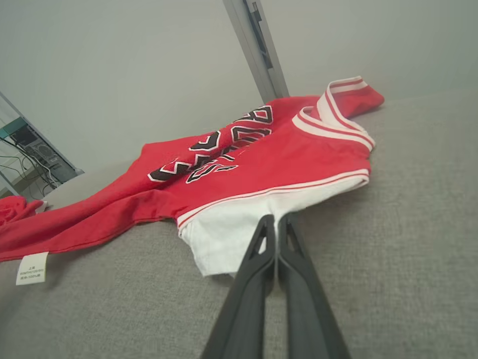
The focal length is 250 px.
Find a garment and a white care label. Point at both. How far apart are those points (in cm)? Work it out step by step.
Garment: at (284, 158), depth ≈ 22.6 cm
White care label: at (31, 272), depth ≈ 23.1 cm
Offset across the image ≈ 26.9 cm
Depth offset = 23.1 - 22.6 = 0.5 cm
Total distance = √(offset across the image² + depth offset²) = √(26.9² + 0.5²) = 26.9 cm
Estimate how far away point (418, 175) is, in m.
0.18
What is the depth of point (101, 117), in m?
0.82
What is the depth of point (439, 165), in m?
0.18
